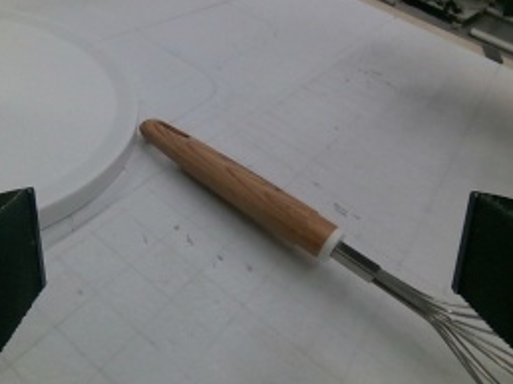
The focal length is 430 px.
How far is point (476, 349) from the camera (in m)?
0.19
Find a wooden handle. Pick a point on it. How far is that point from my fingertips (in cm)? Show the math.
Where the fingertips would meet: pixel (241, 211), depth ≈ 11.4 cm
Wooden handle: pixel (259, 197), depth ≈ 20.6 cm
Ahead = object depth - fingertip depth = 20.6 - 11.4 = 9.2 cm
Right of the fingertips ≈ 1.6 cm
Down from the fingertips ≈ 0.0 cm
Distance = sqrt(ahead^2 + right^2 + down^2) = sqrt(9.2^2 + 1.6^2 + 0.0^2) = 9.3 cm
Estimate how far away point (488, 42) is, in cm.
262.4
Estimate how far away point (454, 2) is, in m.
2.83
